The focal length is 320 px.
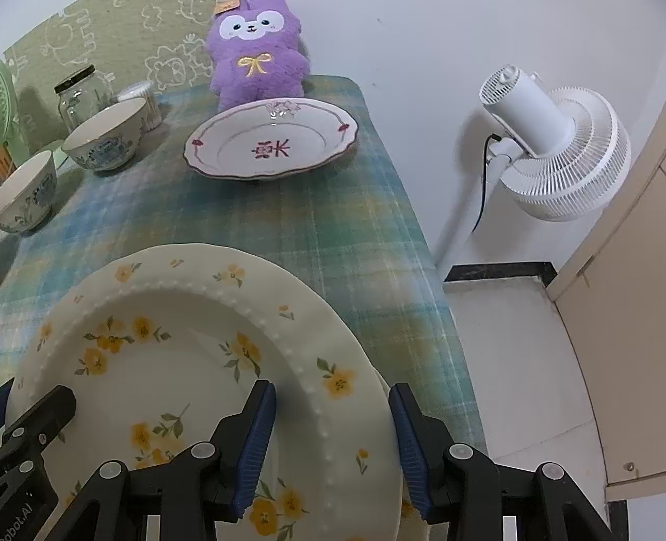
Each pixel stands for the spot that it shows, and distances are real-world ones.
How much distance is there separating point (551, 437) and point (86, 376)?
114.8cm

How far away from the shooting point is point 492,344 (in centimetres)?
95.4

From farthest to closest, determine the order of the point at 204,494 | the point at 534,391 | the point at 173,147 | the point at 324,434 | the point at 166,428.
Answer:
1. the point at 534,391
2. the point at 173,147
3. the point at 166,428
4. the point at 324,434
5. the point at 204,494

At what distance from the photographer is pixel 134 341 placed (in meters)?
0.136

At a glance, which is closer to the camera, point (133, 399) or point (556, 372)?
point (133, 399)

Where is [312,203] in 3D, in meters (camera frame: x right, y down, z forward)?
(-0.018, -0.058, 0.270)

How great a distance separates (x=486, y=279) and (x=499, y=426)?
21.50 inches

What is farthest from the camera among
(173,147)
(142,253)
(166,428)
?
(173,147)

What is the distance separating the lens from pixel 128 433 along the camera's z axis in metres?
0.116

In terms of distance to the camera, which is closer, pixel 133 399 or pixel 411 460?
pixel 411 460

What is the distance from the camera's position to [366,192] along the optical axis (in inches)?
11.02

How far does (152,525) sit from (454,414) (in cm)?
17.7

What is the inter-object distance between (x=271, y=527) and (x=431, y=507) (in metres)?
0.072

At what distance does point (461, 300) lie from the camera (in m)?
1.056

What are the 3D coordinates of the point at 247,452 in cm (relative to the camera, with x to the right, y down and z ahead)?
(-2.4, 4.9, 7.5)

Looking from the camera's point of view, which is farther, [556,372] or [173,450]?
[556,372]

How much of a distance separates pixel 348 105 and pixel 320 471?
16.96 inches

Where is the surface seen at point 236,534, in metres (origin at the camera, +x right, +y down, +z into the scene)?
(-0.041, 0.107, 0.093)

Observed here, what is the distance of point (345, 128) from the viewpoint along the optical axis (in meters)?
0.300

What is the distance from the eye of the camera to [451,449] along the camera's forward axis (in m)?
0.071

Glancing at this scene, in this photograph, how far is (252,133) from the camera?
0.339m

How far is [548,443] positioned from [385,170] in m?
1.000

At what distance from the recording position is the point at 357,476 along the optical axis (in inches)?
3.42
